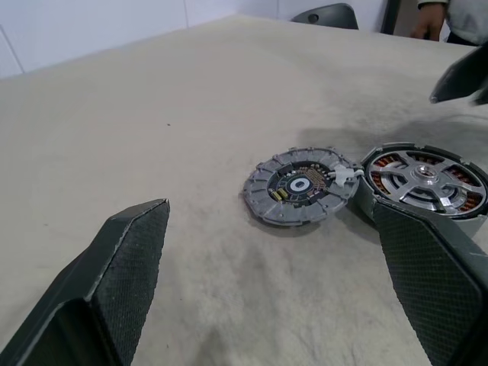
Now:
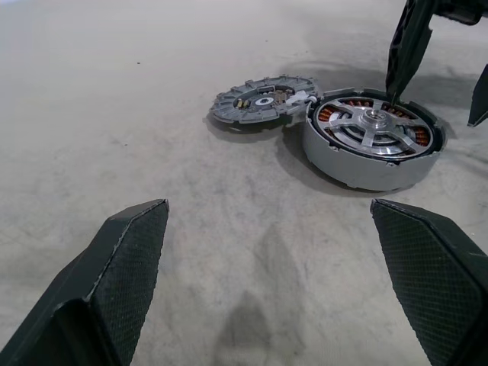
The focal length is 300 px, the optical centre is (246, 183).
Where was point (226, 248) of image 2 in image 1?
[270, 332]
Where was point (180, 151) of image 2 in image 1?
[216, 221]
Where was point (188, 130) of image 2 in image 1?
[222, 197]
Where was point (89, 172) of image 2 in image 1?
hidden
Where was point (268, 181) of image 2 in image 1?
[306, 254]
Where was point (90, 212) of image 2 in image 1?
hidden
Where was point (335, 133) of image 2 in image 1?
moved
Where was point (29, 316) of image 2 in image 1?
on the gripper
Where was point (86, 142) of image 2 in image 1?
hidden
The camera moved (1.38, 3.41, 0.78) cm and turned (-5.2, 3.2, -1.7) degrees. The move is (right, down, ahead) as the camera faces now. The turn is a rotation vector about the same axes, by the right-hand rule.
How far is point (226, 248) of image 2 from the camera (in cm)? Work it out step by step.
In image 1: (270, 332)
Lens distortion: small
With the camera's turn undone = (270, 332) rotated by (5.2, -3.2, 1.7) degrees = (249, 299)
Parallax in y = 299 - 248 = 51 px
Pixels from centre = 299 - 183 = 116 px
Depth = (focal length · move down - pixels from centre · move ahead) / parallax = (300 · 3.41 - 116 · 0.78) / 51 = (1023 - 90.48) / 51 = 932.52 / 51 = 18.3 cm
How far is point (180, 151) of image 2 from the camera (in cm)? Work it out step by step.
In image 1: (216, 221)
Lens distortion: small
With the camera's turn undone = (216, 221) rotated by (5.2, -3.2, 1.7) degrees = (199, 193)
Parallax in y = 193 - 151 = 42 px
Pixels from centre = 193 - 183 = 10 px
Depth = (focal length · move down - pixels from centre · move ahead) / parallax = (300 · 3.41 - 10 · 0.78) / 42 = (1023 - 7.8) / 42 = 1015.2 / 42 = 24.2 cm
